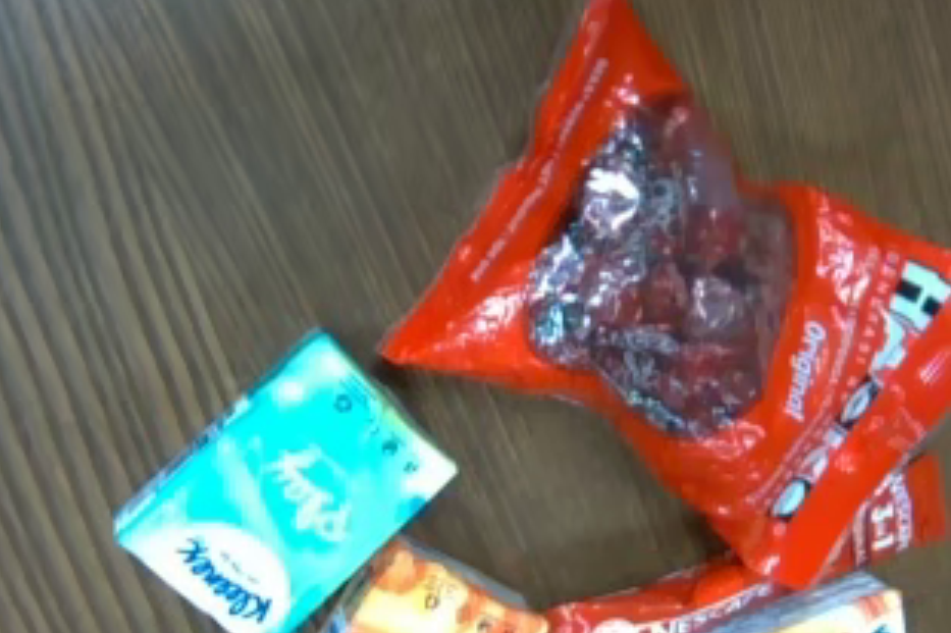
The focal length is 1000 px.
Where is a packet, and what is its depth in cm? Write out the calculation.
Location: (307, 475)
Edges: (184, 592), (387, 397)
Size in pixels = sqrt((387 - 184)**2 + (592 - 397)**2) = 281 px
Actual size ~ 7.1 cm
Distance = focal length * actual size / size in pixels = 1000 * 7.1 / 281 = 25.3 cm
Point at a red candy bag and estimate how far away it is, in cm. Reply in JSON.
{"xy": [680, 295], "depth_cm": 26.7}
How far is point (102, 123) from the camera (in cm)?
24.5
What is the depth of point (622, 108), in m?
0.254
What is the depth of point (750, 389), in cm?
27.7
